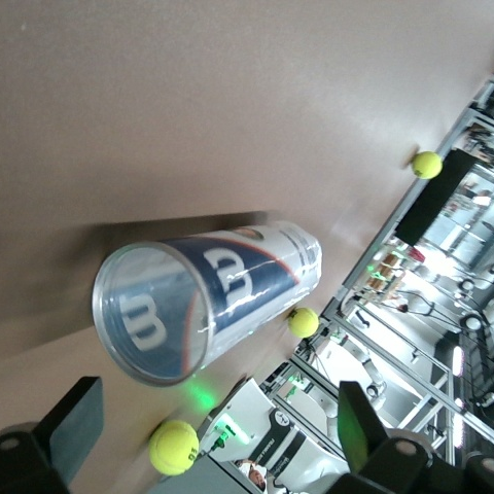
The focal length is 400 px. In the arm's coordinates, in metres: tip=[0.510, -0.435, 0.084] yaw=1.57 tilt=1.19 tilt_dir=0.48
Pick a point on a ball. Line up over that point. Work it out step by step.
Ball: at (173, 443)
Spot straight below the gripper: (75, 272)
Error right in the picture ≈ -0.049 m, after correcting for the viewing angle (in raw pixels, the point is right of the landing spot)
Error up in the picture ≈ -0.399 m
Picture right, in the arm's axes = (cos(yaw), sin(yaw)) = (cos(1.57), sin(1.57)) = (0.001, 1.000)
Picture up, in the arm's axes = (-sin(yaw), cos(yaw)) = (-1.000, 0.001)
Move = error right · picture right + error up · picture up = -0.049 · (0.001, 1.000) + (-0.399) · (-1.000, 0.001) = (0.399, -0.049) m
Target = tip + move = (0.510, -0.435) + (0.399, -0.049) = (0.909, -0.484) m
Distance to move = √(0.399² + (-0.049)²) = 0.402 m
Lined up to begin with (within 0.02 m)? 0.402 ≥ 0.02, so no
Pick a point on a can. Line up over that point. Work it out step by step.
Can: at (175, 301)
Spot straight below the gripper: (75, 272)
Error right in the picture ≈ 0.027 m
Error up in the picture ≈ -0.033 m
Picture right, in the arm's axes = (cos(yaw), sin(yaw)) = (cos(1.57), sin(1.57)) = (0.001, 1.000)
Picture up, in the arm's axes = (-sin(yaw), cos(yaw)) = (-1.000, 0.001)
Move = error right · picture right + error up · picture up = 0.027 · (0.001, 1.000) + (-0.033) · (-1.000, 0.001) = (0.033, 0.027) m
Target = tip + move = (0.510, -0.435) + (0.033, 0.027) = (0.543, -0.408) m
Distance to move = √(0.033² + 0.027²) = 0.043 m
Lined up to begin with (within 0.02 m)? 0.043 ≥ 0.02, so no
